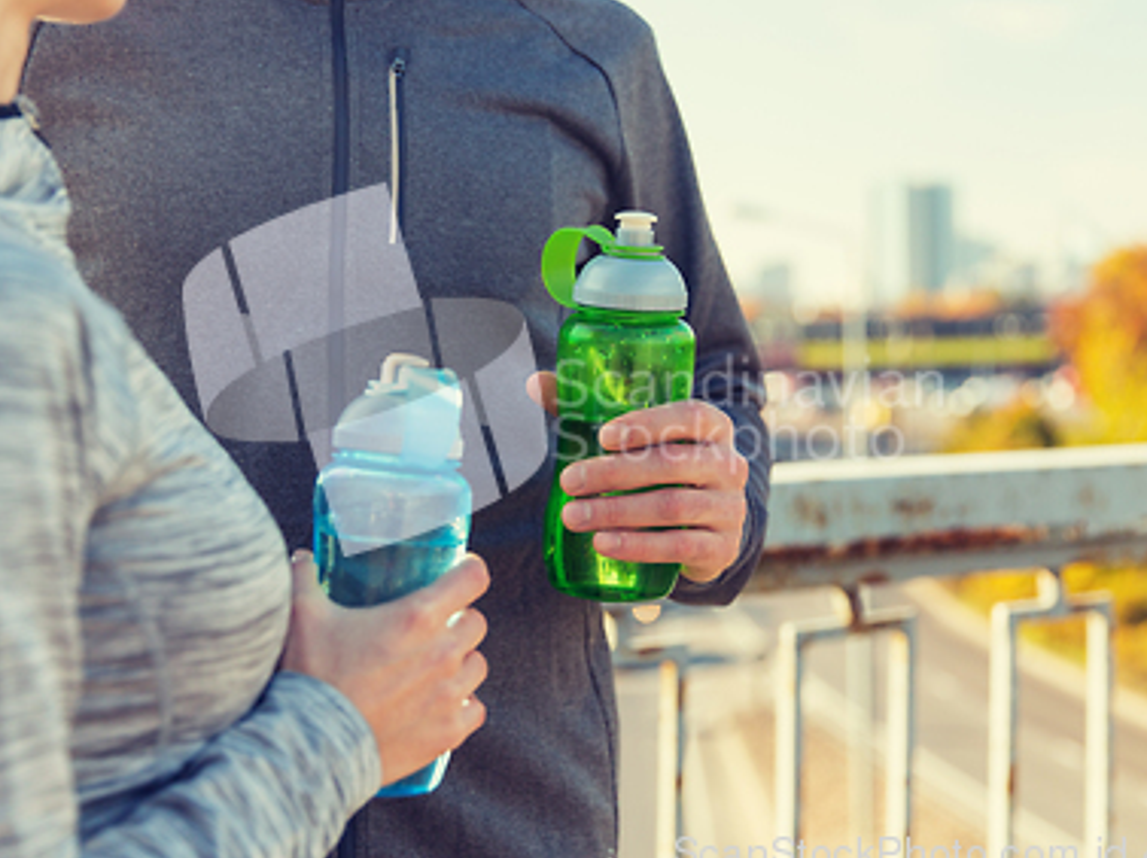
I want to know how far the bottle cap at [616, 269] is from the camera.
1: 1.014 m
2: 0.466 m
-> 1
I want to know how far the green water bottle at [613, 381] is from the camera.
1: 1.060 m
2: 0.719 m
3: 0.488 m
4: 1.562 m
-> 1
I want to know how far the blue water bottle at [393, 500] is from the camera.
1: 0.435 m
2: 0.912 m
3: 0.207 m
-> 2
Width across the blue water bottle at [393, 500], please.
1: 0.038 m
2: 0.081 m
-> 2
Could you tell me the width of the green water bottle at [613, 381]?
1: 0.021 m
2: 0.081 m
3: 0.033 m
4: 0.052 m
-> 2
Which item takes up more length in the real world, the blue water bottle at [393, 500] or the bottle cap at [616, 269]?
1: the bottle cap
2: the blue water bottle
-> 2
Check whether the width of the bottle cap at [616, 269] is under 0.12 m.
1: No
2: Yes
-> 2
